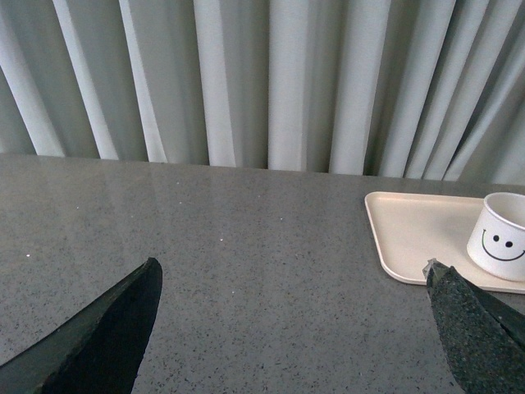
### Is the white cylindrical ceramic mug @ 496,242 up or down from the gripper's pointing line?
down

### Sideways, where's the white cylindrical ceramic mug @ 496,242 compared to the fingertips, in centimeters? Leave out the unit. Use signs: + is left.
-29.2

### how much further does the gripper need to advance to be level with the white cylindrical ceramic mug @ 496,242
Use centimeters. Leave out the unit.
25.6

